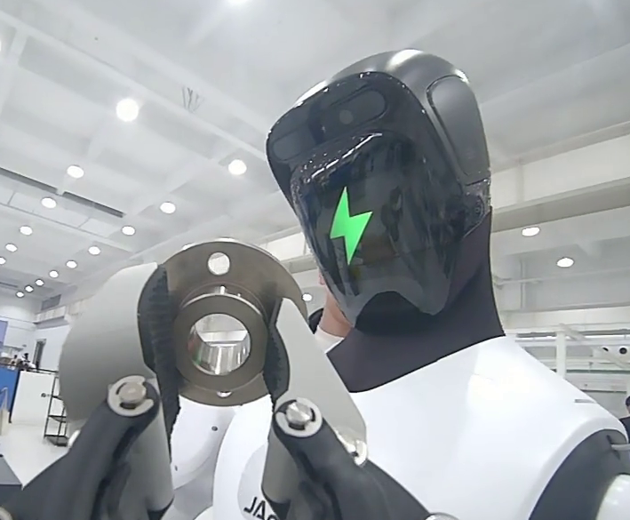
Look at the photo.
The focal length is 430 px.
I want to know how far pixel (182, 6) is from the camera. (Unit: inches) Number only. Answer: 162.4
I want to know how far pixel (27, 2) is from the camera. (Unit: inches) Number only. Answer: 153.6
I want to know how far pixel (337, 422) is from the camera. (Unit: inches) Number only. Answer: 3.5
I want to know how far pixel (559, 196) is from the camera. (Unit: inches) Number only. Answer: 198.6
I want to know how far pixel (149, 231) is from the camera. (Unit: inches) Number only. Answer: 304.1
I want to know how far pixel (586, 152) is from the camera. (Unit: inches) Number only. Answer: 193.2
